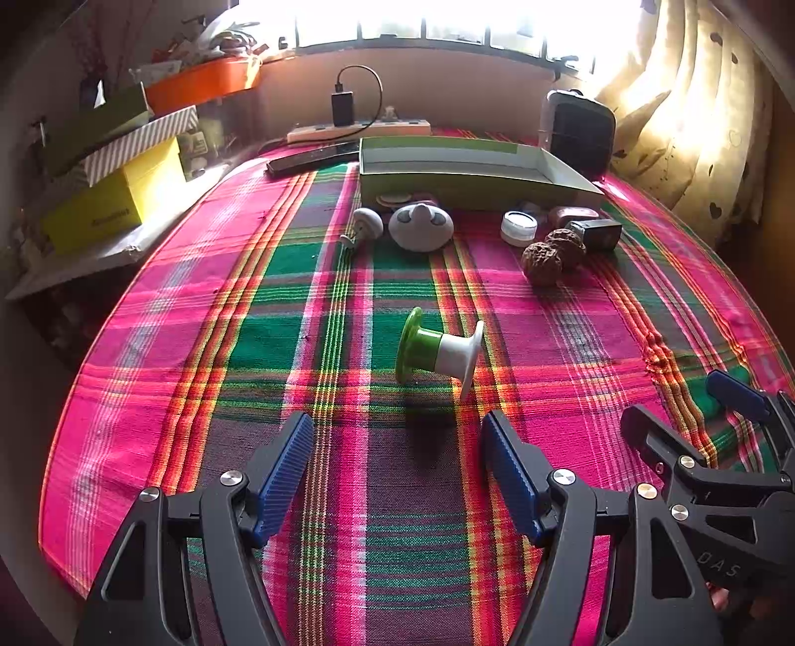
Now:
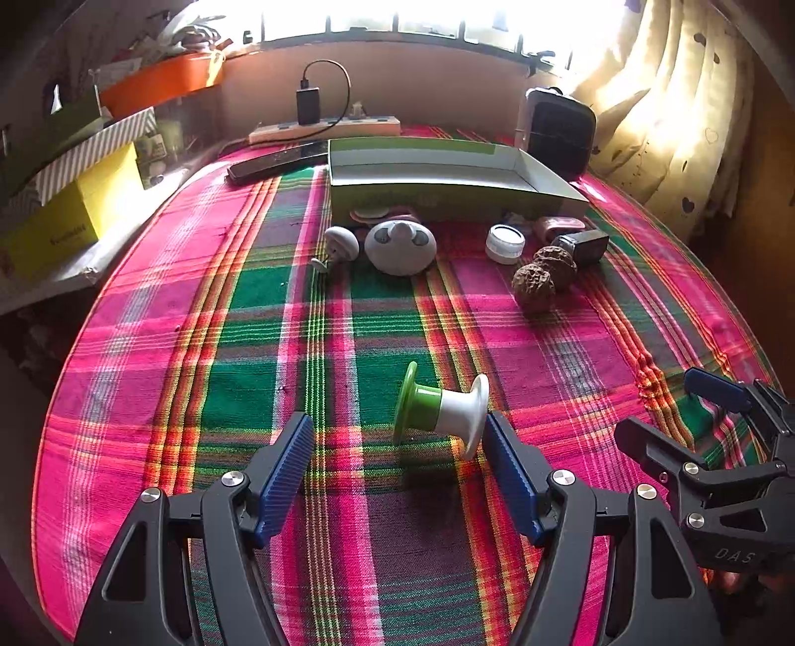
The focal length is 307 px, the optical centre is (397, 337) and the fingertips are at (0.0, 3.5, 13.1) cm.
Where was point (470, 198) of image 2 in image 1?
[489, 188]
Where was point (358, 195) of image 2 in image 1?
[385, 183]
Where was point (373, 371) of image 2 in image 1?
[387, 326]
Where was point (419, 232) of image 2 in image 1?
[437, 214]
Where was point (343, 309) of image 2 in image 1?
[365, 277]
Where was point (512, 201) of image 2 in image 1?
[528, 192]
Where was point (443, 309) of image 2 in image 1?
[456, 280]
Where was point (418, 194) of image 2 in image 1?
[440, 183]
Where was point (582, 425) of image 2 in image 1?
[584, 388]
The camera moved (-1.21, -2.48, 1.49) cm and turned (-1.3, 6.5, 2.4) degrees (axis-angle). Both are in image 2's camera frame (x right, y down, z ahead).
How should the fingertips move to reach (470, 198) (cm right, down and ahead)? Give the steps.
Match in image 1: (489, 188)
Lens distortion: too large to triangulate
Depth ≈ 21.7 cm
Right of the camera ≈ 5.7 cm
Down from the camera ≈ -10.9 cm
From the fingertips = (right, down, depth) − fingertips = (5.7, -10.9, 21.7) − (0.0, 3.5, 13.1) = (5.7, -14.4, 8.6) cm
Would the fingertips close on that exact spot? no
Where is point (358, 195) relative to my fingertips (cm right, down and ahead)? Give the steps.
Match in image 1: (385, 183)
Lens distortion: too large to triangulate
Depth ≈ 19.9 cm
Right of the camera ≈ -2.7 cm
Down from the camera ≈ -10.1 cm
From the fingertips = (right, down, depth) − fingertips = (-2.7, -10.1, 19.9) − (0.0, 3.5, 13.1) = (-2.7, -13.6, 6.8) cm
Would the fingertips close on that exact spot? no
